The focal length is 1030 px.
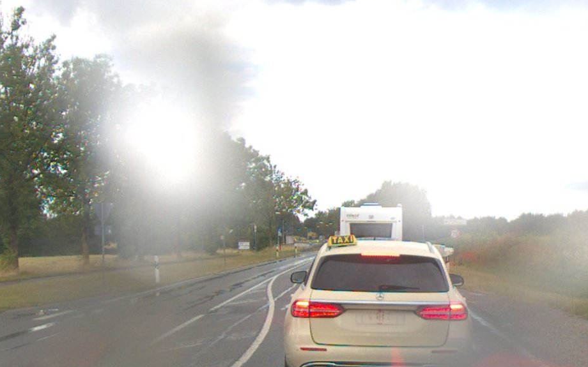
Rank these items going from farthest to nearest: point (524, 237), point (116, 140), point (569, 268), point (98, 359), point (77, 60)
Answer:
point (116, 140) → point (77, 60) → point (524, 237) → point (569, 268) → point (98, 359)

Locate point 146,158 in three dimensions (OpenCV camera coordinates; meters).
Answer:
(-9.21, -1.46, 65.87)

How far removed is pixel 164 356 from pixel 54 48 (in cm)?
3970

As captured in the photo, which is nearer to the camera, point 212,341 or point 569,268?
point 212,341

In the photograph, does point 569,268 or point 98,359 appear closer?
point 98,359

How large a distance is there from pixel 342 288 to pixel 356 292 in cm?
16

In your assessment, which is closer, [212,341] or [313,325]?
[313,325]

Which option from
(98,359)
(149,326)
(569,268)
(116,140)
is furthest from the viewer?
(116,140)

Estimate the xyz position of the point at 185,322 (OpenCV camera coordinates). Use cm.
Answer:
(-196, 241, 1892)

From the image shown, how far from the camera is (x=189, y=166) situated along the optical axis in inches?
3172

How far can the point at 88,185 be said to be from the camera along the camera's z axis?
64466 millimetres

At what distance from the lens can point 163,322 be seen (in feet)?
63.4

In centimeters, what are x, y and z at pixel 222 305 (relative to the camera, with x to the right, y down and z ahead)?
(-162, 267, 2374)

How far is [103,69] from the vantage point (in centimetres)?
5441

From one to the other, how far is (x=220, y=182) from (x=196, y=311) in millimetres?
58205

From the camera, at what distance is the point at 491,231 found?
63.1 metres

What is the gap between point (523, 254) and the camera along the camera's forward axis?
51.0 meters

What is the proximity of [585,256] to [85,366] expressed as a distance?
2749 centimetres

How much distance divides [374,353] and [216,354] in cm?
482

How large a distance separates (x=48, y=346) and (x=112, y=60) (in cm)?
5090

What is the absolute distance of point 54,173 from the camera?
53439 mm

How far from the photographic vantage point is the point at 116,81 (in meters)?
65.4

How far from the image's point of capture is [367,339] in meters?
9.13
